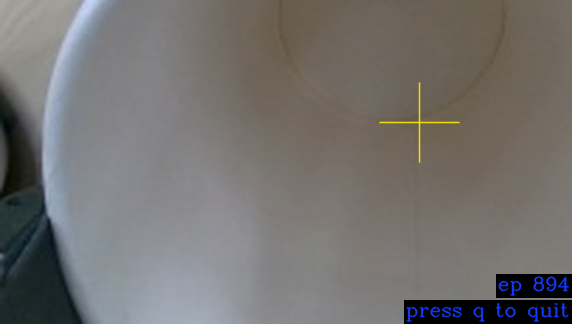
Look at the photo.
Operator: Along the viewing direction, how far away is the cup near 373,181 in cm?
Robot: 13.8
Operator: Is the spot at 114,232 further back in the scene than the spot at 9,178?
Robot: no
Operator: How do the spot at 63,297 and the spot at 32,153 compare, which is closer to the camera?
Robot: spot at 63,297
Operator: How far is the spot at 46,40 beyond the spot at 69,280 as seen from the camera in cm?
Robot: 17.4
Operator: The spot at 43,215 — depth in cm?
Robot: 7.9
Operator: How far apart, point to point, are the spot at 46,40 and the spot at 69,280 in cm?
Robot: 20.0
